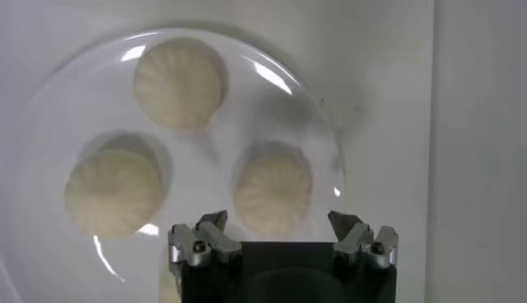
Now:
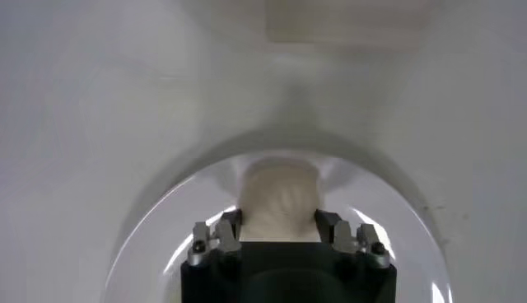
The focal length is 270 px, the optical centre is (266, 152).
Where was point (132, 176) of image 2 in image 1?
[27, 66]
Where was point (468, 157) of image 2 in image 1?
[359, 59]
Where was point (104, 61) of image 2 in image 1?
out of view
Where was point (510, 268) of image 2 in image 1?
[399, 156]
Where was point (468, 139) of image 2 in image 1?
[358, 43]
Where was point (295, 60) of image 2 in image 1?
out of view
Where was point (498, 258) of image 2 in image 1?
[389, 149]
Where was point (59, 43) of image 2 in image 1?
out of view
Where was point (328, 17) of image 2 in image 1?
out of view
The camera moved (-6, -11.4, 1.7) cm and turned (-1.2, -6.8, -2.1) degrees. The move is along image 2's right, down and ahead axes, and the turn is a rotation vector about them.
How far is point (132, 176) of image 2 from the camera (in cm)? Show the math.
In image 1: (27, 66)
Lens distortion: small
Corrected for the turn = (27, 66) rotated by (1.2, 6.8, 2.1) degrees = (81, 60)
Parallax in y = 60 - 176 = -116 px
Pixels from centre = 60 - 152 = -92 px
Depth = (focal length * move down - pixels from centre * move ahead) / parallax = (270 * (-11.4) - (-92) * 1.7) / (-116) = (-3078 - (-156.4)) / (-116) = -2921.6 / (-116) = 25.2 cm
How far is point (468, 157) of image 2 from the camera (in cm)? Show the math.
In image 1: (359, 59)
Lens distortion: small
Corrected for the turn = (359, 59) rotated by (1.2, 6.8, 2.1) degrees = (401, 52)
Parallax in y = 52 - 157 = -105 px
Pixels from centre = 52 - 152 = -100 px
Depth = (focal length * move down - pixels from centre * move ahead) / parallax = (270 * (-11.4) - (-100) * 1.7) / (-105) = (-3078 - (-170)) / (-105) = -2908 / (-105) = 27.7 cm
